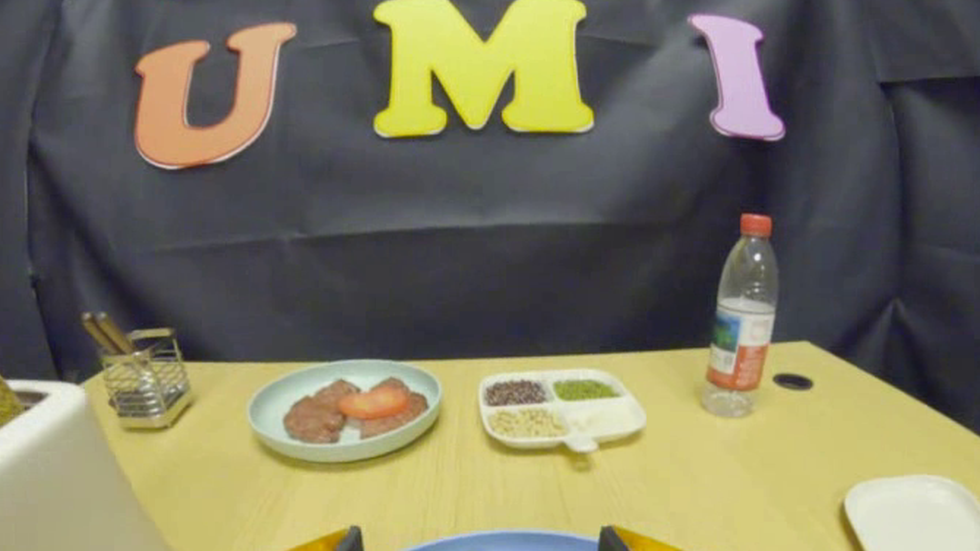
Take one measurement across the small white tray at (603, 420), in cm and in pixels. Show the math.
True size ≈ 16.4 cm
Edges: (480, 410), (644, 410)
Apparent size = 644 - 480 = 164 px
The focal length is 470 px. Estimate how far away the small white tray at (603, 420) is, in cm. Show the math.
Depth = focal length * true size / apparent size = 470 * 16.4 / 164 = 47.0 cm
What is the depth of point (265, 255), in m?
0.694
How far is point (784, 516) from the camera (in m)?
0.279
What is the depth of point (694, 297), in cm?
79.9
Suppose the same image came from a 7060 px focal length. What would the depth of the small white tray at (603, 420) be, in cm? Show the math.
Depth = focal length * true size / apparent size = 7060 * 16.4 / 164 = 706.0 cm
